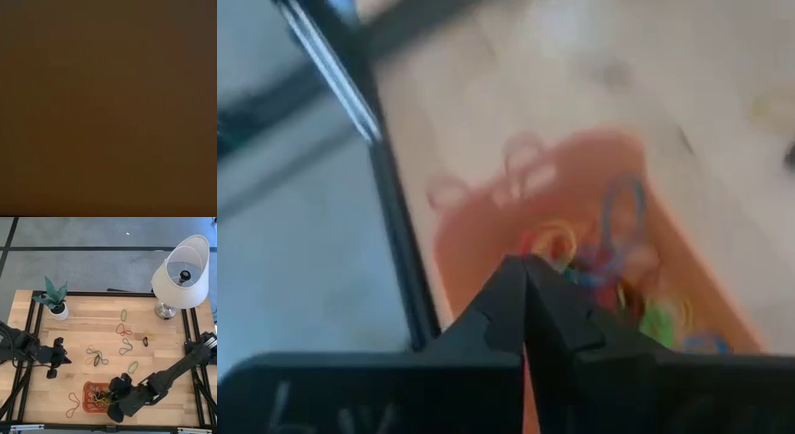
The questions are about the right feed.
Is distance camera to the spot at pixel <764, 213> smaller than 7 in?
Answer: No
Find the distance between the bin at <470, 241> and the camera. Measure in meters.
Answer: 0.259 m
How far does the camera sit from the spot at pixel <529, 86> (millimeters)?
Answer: 377 mm
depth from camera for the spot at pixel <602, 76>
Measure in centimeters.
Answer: 35.3 cm
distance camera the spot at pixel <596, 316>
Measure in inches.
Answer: 3.0 in
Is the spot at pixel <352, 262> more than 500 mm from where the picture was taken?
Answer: Yes
